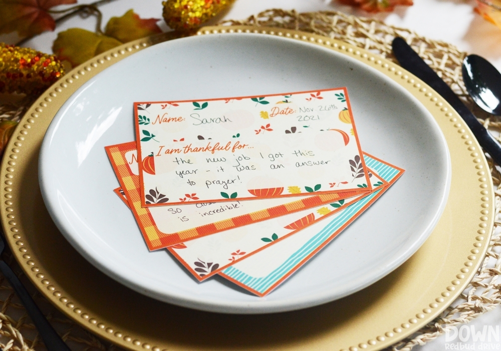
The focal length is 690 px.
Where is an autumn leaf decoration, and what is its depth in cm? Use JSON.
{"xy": [100, 40], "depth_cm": 56.4}
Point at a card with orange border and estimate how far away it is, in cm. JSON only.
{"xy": [252, 241], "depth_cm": 41.7}
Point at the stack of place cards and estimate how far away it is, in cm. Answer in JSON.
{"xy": [248, 180], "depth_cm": 45.2}
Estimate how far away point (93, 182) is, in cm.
44.6
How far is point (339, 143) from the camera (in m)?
0.472
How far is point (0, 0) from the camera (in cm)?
57.8
